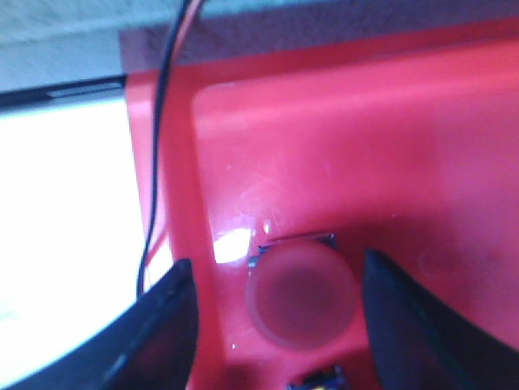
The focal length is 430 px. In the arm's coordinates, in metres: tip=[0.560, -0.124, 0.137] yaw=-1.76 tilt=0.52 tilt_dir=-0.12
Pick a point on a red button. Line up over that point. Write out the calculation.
Red button: at (299, 290)
Spot straight below the gripper: (288, 280)
Offset right in the picture ≈ 0.004 m
Offset up in the picture ≈ -0.003 m
Picture right, in the arm's axes = (cos(yaw), sin(yaw)) = (cos(-1.76), sin(-1.76)) = (-0.188, -0.982)
Picture up, in the arm's axes = (-sin(yaw), cos(yaw)) = (0.982, -0.188)
Move = offset right × picture right + offset up × picture up = 0.004 × (-0.188, -0.982) + (-0.003) × (0.982, -0.188) = (-0.004, -0.003) m
Goal = tip + move = (0.560, -0.124) + (-0.004, -0.003) = (0.556, -0.127) m
Length of the move = √((-0.004)² + (-0.003)²) = 0.005 m
Lined up before the move (within 0.02 m)? 0.005 < 0.02, so yes
